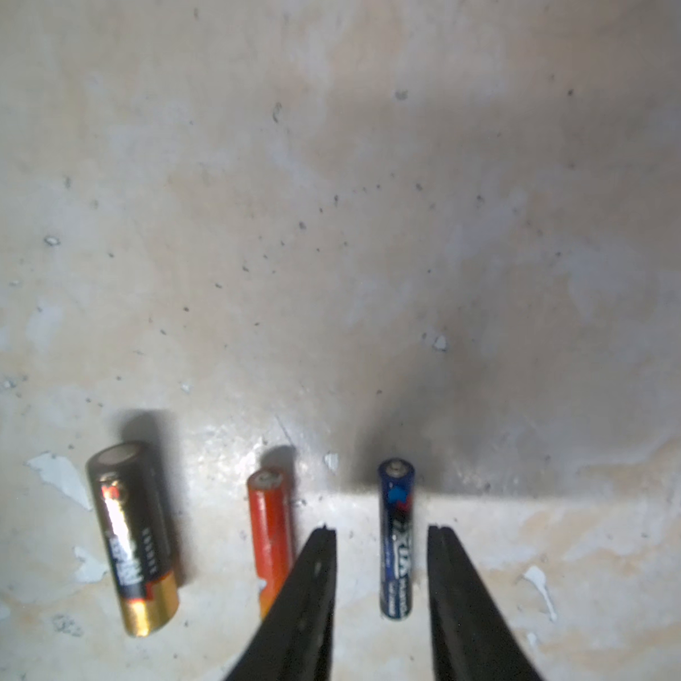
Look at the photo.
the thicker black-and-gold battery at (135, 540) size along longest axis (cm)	4.9
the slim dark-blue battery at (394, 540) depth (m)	0.102
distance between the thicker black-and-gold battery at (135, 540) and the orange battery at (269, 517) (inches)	1.4
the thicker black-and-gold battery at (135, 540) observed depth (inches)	3.9
